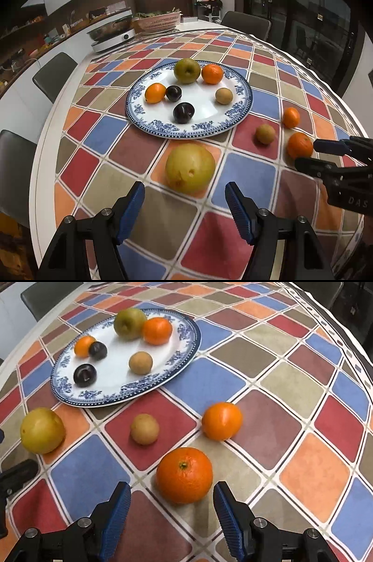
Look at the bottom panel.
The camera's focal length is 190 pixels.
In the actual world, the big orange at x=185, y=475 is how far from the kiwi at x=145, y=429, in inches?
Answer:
2.1 inches
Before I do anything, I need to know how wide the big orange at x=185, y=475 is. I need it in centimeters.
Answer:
I'd put it at 4.0 centimeters.
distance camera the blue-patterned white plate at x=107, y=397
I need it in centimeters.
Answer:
The camera is 18.4 centimeters from the blue-patterned white plate at x=107, y=397.
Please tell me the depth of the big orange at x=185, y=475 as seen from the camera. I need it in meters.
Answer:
Depth: 0.119 meters.
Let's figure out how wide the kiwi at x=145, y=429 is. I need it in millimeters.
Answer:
It's about 24 millimeters across.
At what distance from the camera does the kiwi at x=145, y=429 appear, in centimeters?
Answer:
15.1 centimeters, roughly.
